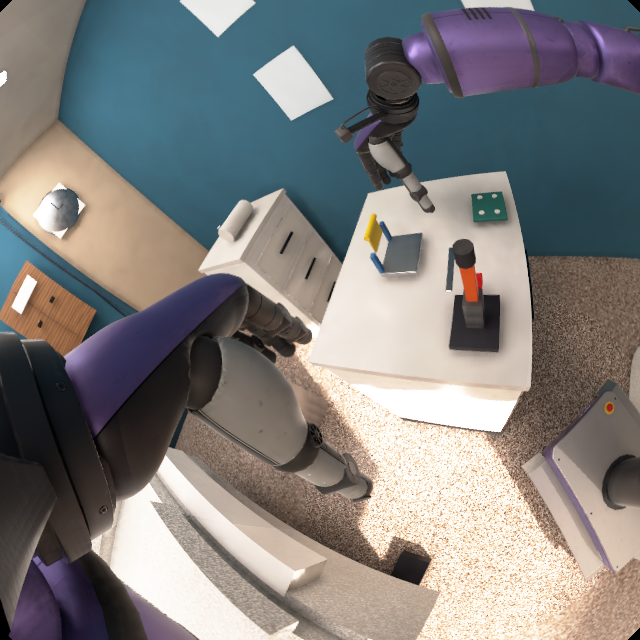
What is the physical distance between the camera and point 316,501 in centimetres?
127.4

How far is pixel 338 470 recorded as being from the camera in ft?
0.572

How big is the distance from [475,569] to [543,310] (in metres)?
1.337

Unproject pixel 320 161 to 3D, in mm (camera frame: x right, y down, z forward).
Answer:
(3, -857, 1273)

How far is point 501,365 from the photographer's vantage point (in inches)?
16.38

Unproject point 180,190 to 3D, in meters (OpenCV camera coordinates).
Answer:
(-1.132, -1.051, 1.791)

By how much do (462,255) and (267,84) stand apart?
124.8 cm

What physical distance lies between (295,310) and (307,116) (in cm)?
108.3

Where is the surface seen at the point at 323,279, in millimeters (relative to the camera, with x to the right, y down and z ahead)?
(23, -263, 1727)

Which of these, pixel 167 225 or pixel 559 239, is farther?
pixel 167 225

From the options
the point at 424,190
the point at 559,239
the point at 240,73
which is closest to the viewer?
the point at 424,190

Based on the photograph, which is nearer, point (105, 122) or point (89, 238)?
point (105, 122)

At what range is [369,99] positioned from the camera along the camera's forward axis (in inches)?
13.13

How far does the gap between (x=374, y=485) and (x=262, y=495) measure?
0.779 metres

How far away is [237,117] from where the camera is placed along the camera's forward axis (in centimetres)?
110.5

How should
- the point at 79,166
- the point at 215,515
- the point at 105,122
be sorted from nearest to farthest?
1. the point at 215,515
2. the point at 105,122
3. the point at 79,166

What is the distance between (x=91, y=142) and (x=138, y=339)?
2.784 metres

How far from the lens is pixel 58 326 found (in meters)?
1.284

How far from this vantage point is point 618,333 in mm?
749

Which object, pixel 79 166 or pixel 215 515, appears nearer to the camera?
pixel 215 515

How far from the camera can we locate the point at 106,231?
1.724 m

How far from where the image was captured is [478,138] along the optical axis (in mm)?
833

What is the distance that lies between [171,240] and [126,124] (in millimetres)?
1236
